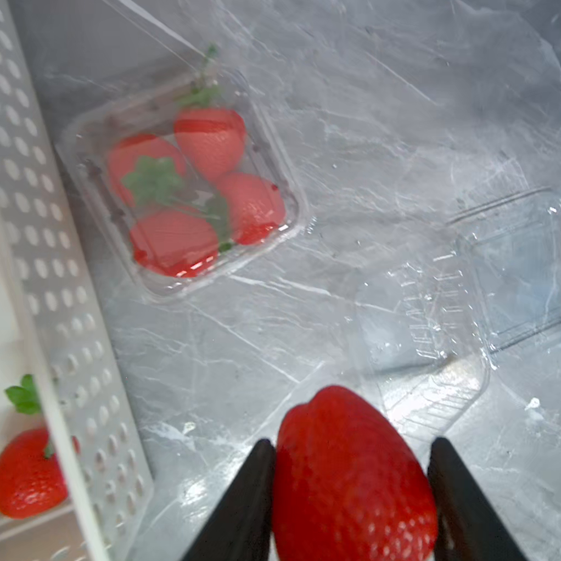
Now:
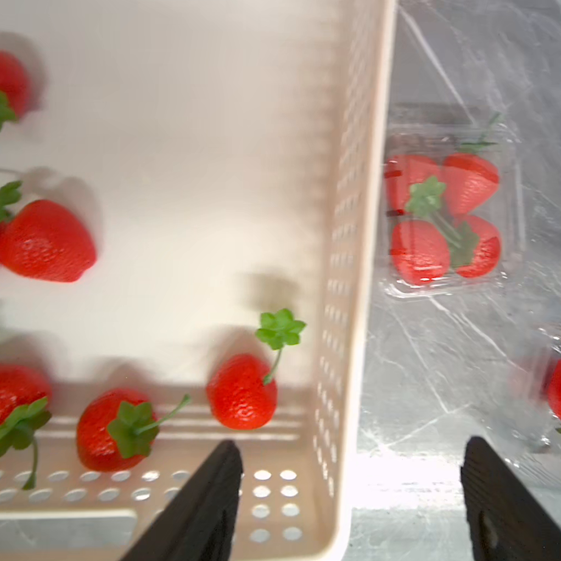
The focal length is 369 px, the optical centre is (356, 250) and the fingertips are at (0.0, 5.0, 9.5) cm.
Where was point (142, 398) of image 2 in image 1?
out of view
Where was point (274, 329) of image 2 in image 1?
[29, 399]
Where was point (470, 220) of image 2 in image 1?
[226, 181]
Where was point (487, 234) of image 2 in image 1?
[247, 191]
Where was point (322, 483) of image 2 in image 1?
[125, 535]
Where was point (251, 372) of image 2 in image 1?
[25, 452]
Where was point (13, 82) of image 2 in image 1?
out of view
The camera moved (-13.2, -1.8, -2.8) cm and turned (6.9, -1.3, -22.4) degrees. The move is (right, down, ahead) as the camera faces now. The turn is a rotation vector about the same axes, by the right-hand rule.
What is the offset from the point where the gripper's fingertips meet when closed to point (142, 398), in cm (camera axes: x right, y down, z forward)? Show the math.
Match in image 1: out of view, so can't triangulate
Depth by eye ≈ 21.1 cm
Right of the camera ≈ -12.3 cm
Down from the camera ≈ 7.9 cm
Offset = (right, down, depth) - fingertips = (-12.3, 7.9, 21.1) - (0.0, 5.0, 9.5) = (-12.3, 2.9, 11.6) cm
Between the fingers? no
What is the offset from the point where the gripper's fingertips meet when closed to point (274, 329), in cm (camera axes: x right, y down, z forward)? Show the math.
Match in image 1: (29, 399)
Lens distortion: small
With the camera's turn undone = (29, 399) rotated by (-6.9, 1.3, 22.4) degrees = (-8, 308)
Shift in x = -8 - 274 = -282 px
Pixels from centre = -8 - 356 = -364 px
Depth = (focal length · move right - pixels from centre · move ahead) / shift = (369 · (-13.2) - (-364) · (-2.8)) / (-282) = (-4870.8 - 1019.2) / (-282) = -5890 / (-282) = 20.9 cm
Right of the camera ≈ -4.7 cm
Down from the camera ≈ 4.2 cm
Offset = (right, down, depth) - fingertips = (-4.7, 4.2, 20.9) - (0.0, 5.0, 9.5) = (-4.7, -0.8, 11.4) cm
Between the fingers? no
